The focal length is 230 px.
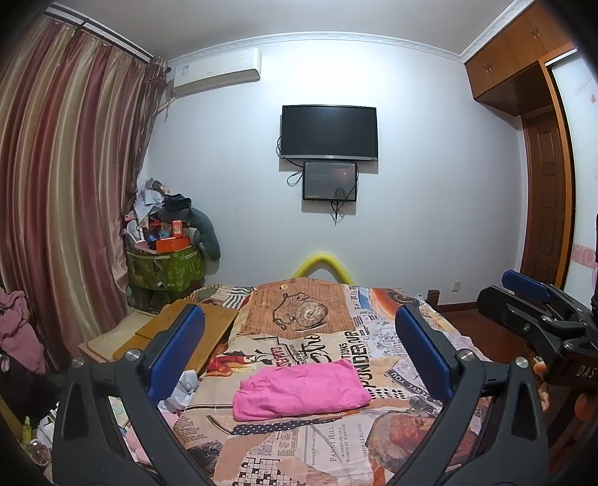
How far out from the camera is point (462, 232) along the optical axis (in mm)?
1646

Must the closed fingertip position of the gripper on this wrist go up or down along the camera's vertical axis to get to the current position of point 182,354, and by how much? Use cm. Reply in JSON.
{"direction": "down", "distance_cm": 1.9}

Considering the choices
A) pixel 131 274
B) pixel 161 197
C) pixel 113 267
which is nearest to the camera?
pixel 113 267

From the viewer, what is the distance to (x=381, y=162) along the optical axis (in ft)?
5.338

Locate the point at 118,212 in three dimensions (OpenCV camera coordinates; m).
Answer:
(-1.437, -0.245, 1.401)

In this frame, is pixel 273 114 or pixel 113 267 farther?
pixel 273 114

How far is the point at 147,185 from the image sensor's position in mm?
1697

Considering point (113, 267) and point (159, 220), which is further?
point (159, 220)

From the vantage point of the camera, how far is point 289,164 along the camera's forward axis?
1.694 m

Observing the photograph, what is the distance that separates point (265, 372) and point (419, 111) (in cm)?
205.2

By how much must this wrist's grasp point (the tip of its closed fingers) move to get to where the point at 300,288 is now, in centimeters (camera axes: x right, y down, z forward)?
(0.1, 17.0, 91.5)

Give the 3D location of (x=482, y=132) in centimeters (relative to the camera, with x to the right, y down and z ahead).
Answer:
(171.2, -104.2, 147.3)

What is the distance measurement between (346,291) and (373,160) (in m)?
1.050

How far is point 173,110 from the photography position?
1.691 metres

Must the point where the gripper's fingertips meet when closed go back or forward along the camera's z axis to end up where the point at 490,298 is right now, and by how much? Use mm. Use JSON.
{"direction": "back", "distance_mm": 32}

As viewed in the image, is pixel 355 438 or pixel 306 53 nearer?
pixel 355 438

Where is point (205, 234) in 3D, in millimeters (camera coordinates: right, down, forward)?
(-731, -67, 1691)

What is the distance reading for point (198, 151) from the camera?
1.734 m

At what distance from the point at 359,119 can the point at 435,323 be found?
1.475 meters

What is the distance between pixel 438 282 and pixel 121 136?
298.6cm

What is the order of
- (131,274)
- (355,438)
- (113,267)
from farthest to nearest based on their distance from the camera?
(131,274) > (113,267) > (355,438)

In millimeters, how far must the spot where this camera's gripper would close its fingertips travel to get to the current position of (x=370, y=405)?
390

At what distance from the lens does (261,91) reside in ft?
5.278

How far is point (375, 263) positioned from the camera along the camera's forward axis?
1.754m

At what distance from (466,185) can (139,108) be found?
296.1 cm

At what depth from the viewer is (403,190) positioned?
5.396ft

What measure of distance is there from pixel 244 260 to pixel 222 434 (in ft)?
5.209
